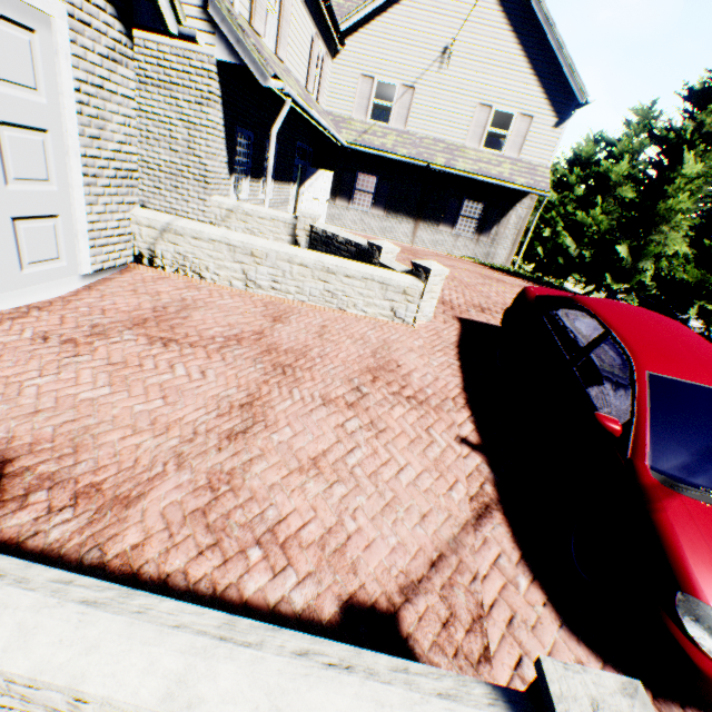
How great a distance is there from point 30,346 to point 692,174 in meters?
23.4

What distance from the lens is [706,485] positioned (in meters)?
2.82

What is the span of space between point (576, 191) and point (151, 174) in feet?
95.8

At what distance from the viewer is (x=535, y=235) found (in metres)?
28.4

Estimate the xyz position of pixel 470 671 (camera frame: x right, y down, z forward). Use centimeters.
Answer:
(78, 217, 245)

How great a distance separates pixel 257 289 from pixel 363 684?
17.6ft

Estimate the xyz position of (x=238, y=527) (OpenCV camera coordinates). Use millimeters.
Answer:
(-885, 1296, 2684)

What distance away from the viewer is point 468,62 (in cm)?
1422

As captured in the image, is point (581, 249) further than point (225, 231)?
Yes

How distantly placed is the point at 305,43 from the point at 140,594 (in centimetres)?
1455

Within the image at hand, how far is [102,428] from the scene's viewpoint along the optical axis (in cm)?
314

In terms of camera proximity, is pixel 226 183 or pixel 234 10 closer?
pixel 234 10

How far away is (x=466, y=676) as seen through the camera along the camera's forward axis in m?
1.60

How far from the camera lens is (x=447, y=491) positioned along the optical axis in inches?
139

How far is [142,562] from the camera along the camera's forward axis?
2.34 m

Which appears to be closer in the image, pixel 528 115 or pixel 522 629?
pixel 522 629

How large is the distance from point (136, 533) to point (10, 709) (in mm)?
978

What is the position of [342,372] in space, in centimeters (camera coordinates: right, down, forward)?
(-18, 20, 448)

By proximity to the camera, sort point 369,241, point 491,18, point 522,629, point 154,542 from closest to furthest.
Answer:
point 154,542
point 522,629
point 369,241
point 491,18

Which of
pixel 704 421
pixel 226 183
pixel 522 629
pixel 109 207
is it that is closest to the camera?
pixel 522 629

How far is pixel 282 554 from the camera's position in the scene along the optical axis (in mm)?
2637

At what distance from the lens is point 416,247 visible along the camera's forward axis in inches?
664

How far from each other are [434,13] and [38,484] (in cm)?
1877
